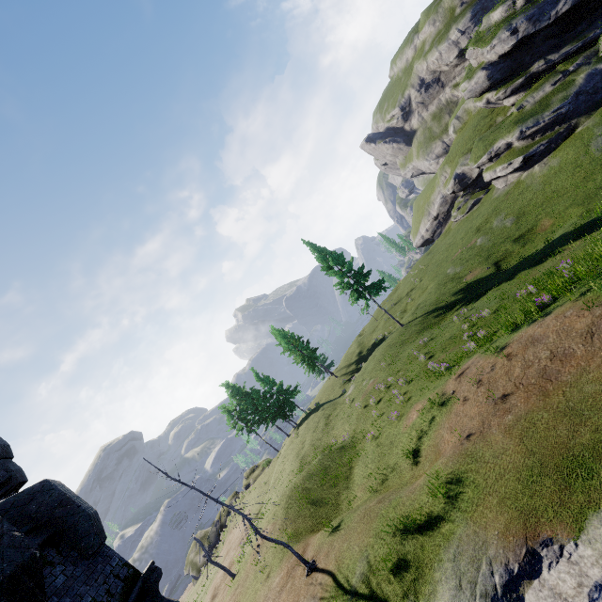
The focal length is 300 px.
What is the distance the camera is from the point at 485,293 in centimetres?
2609

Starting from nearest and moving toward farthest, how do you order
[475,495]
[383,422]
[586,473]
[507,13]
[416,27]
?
1. [586,473]
2. [475,495]
3. [383,422]
4. [507,13]
5. [416,27]

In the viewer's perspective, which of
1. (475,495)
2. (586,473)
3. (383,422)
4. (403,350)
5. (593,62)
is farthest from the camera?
(593,62)

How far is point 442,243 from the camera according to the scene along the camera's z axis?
48.2 metres

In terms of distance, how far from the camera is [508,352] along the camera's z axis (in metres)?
12.7

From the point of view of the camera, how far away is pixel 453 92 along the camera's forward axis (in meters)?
59.4

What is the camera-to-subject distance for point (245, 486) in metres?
48.0

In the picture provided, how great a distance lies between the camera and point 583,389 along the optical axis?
9.20m

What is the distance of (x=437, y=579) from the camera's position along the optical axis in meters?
8.47

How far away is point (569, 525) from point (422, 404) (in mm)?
8446

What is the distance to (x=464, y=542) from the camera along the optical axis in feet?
28.3

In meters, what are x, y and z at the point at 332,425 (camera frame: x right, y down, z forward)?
(3.10, 12.25, 29.58)

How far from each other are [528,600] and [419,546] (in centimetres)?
340

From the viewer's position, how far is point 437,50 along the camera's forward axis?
55656 mm

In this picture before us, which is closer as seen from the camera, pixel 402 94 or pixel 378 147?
pixel 402 94

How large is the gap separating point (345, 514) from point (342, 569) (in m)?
3.31

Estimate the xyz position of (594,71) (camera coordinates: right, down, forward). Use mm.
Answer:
(30055, -23494, 30875)

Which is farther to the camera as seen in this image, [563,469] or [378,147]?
[378,147]

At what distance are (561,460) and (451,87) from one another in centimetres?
7286

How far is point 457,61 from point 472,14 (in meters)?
6.84

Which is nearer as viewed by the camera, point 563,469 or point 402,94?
point 563,469

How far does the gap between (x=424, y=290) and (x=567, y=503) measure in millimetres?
35335

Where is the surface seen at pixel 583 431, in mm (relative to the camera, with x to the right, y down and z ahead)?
(7931, 3655, 8445)
